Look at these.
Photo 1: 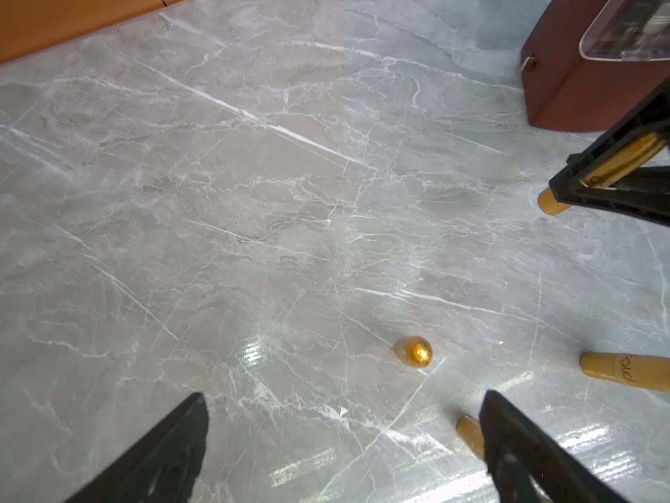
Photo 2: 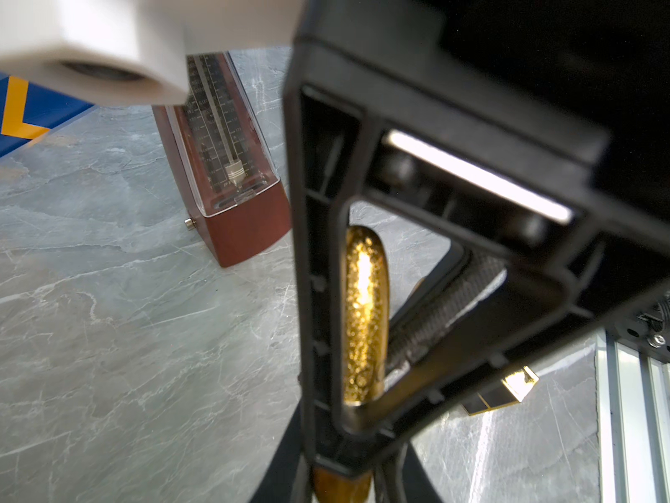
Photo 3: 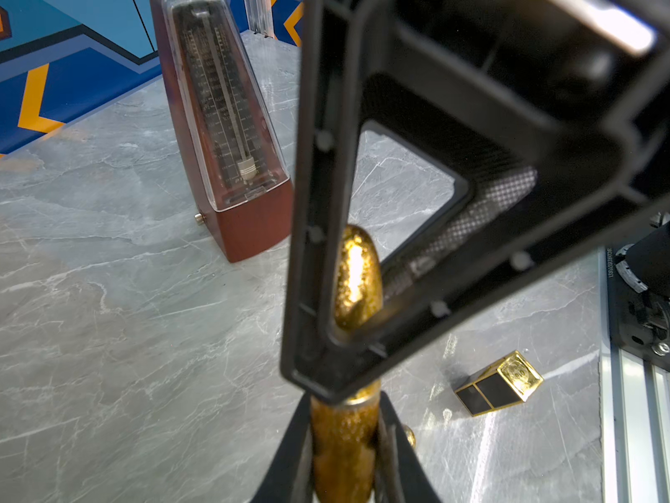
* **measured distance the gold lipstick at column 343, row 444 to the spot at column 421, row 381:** 20.5 centimeters
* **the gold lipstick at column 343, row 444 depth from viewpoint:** 7.1 centimeters
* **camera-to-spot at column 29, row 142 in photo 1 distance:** 34.4 centimeters
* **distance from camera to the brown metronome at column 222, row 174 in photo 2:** 24.5 centimeters
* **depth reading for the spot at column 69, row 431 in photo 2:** 22.4 centimeters
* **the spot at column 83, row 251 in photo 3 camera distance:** 30.5 centimeters
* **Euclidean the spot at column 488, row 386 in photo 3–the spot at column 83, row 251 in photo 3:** 39.8 centimeters
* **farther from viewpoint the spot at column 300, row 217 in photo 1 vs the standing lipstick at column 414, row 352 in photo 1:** the spot at column 300, row 217 in photo 1
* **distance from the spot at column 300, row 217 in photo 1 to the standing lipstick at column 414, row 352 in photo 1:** 16.2 centimeters
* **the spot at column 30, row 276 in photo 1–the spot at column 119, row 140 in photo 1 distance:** 15.7 centimeters
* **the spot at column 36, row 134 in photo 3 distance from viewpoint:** 42.3 centimeters
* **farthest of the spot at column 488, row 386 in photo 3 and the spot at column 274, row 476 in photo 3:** the spot at column 488, row 386 in photo 3
